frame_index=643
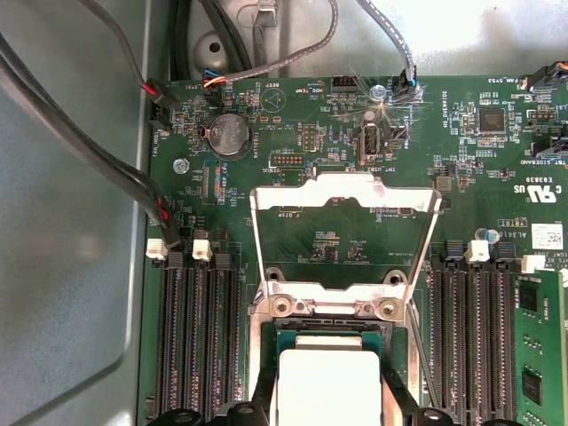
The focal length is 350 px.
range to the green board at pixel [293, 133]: 6.6 in
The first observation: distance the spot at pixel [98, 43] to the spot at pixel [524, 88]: 7.3 in
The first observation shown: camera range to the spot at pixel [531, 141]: 6.3 in
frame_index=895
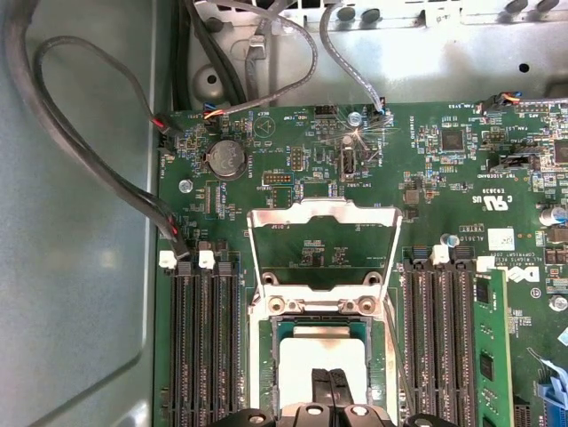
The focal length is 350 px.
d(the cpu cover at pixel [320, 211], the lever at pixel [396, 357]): 3.7 in
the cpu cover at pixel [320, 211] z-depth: 5.4 in
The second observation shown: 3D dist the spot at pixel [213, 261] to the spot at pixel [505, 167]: 6.1 in
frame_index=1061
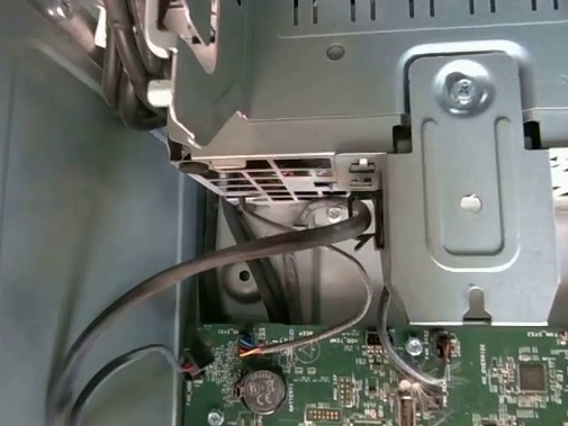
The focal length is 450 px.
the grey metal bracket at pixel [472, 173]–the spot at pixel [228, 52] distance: 3.1 in
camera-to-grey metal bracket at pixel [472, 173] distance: 5.2 in
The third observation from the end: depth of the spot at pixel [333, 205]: 6.5 in
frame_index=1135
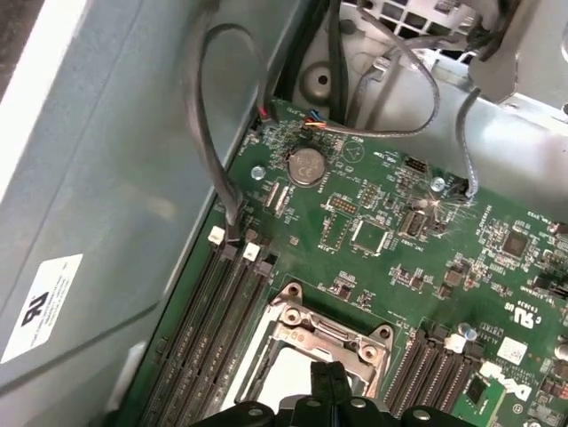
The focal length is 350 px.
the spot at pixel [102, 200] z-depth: 4.0 in
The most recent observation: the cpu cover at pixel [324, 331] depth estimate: 7.6 in
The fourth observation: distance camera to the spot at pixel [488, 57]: 5.5 in
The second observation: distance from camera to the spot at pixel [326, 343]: 6.9 in
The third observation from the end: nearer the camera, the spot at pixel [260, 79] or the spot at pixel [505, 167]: The spot at pixel [505, 167]
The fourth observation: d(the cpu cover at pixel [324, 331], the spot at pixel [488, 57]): 5.8 in
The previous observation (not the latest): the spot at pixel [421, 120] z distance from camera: 5.4 in
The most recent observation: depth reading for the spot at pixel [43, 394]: 4.7 in
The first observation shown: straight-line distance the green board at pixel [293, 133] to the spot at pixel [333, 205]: 1.5 in
